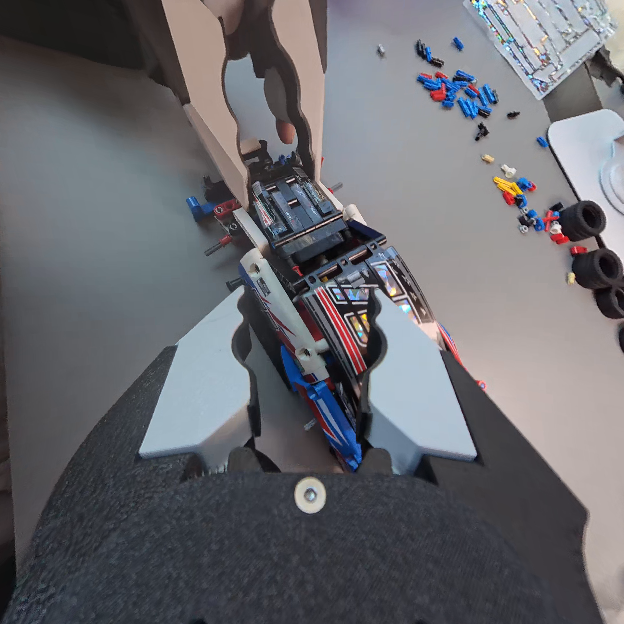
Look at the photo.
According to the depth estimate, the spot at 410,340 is 9.4 centimeters from the camera.
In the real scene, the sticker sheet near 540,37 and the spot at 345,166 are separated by 35.4 centimeters, point to point.
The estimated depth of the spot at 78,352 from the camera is 17.9 centimeters.
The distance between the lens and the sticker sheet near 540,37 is 34.3 centimeters.
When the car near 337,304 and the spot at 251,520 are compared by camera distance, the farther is the car near 337,304.
